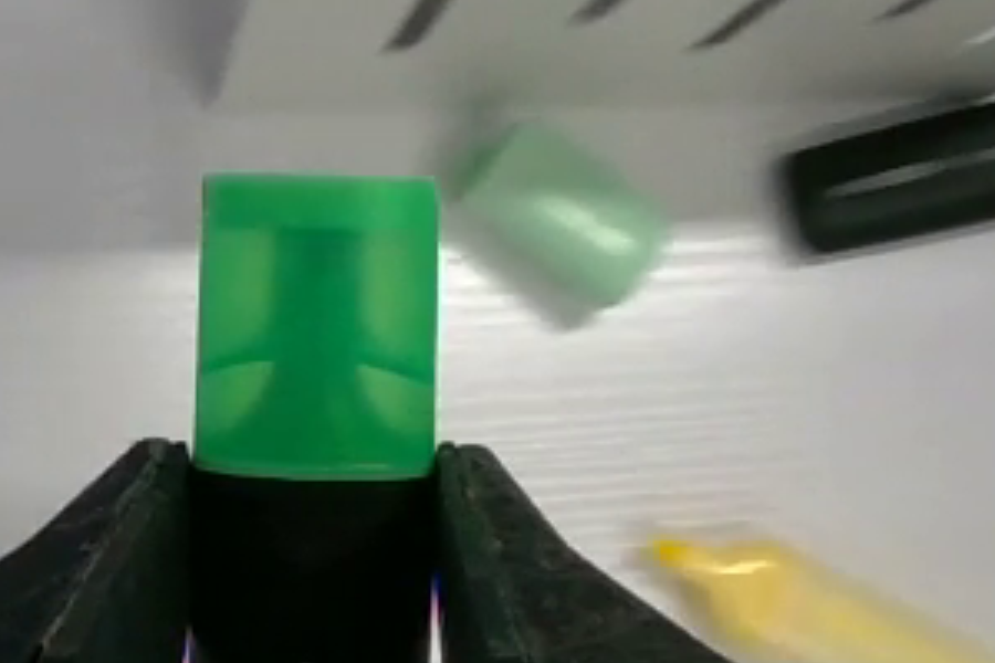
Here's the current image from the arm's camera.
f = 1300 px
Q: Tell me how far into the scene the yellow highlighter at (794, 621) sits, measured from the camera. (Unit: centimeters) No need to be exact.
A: 26
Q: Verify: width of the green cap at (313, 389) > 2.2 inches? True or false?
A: false
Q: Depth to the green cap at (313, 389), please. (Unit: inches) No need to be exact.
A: 5
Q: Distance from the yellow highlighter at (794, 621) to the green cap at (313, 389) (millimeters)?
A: 174
